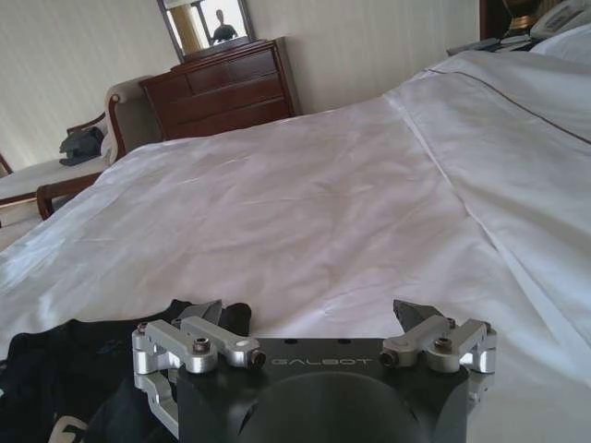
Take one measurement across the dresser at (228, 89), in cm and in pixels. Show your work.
Physical size ≈ 116.4 cm
Opposite edges: (153, 108), (290, 74)
Apparent size = √((290 − 153)² + (108 − 74)²) = 141 px
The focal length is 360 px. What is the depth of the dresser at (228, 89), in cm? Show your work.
Depth = focal length × physical size / apparent size = 360 × 116.4 / 141 = 297.2 cm
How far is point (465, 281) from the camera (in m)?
0.428
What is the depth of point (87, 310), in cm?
58.8
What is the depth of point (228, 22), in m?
3.019
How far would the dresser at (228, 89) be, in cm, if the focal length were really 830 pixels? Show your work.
Depth = focal length × physical size / apparent size = 830 × 116.4 / 141 = 685.2 cm
